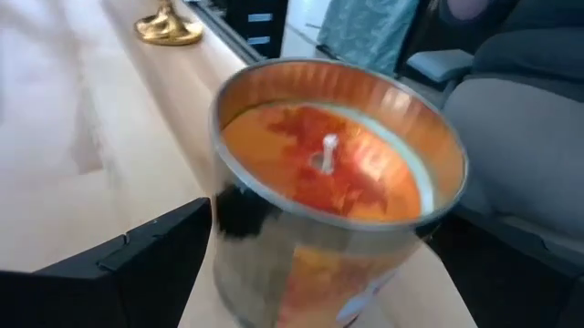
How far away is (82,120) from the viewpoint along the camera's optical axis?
0.196 meters

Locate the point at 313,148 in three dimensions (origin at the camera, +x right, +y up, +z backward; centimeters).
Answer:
(0.8, 0.7, -11.7)

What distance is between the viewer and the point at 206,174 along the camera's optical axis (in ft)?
0.591

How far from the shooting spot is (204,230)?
10.1 cm

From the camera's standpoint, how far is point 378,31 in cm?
207.4

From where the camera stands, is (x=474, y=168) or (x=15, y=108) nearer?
(x=15, y=108)

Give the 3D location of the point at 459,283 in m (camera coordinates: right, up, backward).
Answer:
(0.051, -0.036, -0.090)

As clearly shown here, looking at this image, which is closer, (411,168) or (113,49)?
(411,168)

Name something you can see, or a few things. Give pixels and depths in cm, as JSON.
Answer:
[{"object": "gold holder", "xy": [170, 26], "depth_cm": 29.3}, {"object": "candle", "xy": [336, 186], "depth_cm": 11.0}]

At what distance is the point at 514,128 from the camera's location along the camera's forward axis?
0.470 metres

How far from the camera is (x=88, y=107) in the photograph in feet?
0.678

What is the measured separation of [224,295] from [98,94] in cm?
18.3

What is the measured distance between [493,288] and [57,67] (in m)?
0.310

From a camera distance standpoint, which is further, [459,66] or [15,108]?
[459,66]

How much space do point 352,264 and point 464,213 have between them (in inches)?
1.66

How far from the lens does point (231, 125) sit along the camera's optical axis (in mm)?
103

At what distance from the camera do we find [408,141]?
11.2 centimetres

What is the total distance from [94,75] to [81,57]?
0.105ft
